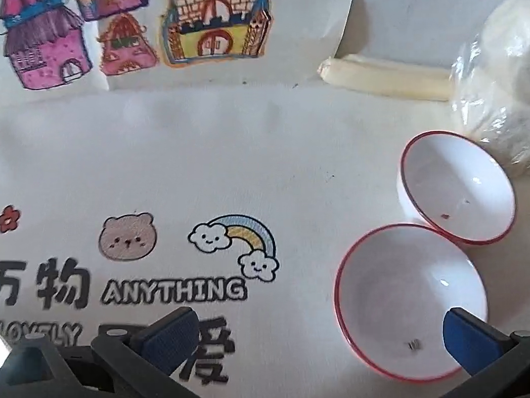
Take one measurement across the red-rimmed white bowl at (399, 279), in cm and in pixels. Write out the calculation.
True size ≈ 8.7 cm
Edges: (371, 367), (444, 236)
Size in the image = √((444 - 371)² + (367 - 236)²) = 150 px
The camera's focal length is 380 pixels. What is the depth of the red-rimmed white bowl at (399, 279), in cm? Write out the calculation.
Depth = focal length · true size / size in the image = 380 · 8.7 / 150 = 22.0 cm
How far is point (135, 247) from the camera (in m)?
0.214
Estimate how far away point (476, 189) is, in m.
0.267
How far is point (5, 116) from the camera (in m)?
0.235
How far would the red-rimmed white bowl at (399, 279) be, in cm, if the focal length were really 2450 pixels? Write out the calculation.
Depth = focal length · true size / size in the image = 2450 · 8.7 / 150 = 142.1 cm
